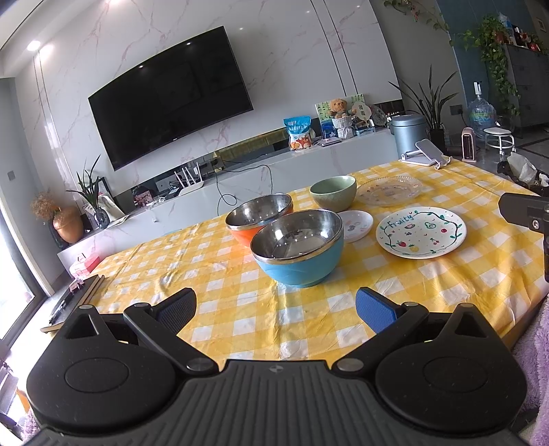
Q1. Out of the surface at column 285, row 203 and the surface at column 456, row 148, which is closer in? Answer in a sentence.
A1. The surface at column 285, row 203 is in front.

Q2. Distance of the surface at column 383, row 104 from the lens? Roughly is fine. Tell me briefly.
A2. Depth: 1.7 m.

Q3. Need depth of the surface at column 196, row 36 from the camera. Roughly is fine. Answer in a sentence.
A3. That's 1.3 m.

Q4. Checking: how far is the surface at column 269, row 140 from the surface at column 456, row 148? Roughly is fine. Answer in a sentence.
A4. My estimate is 1.5 m.

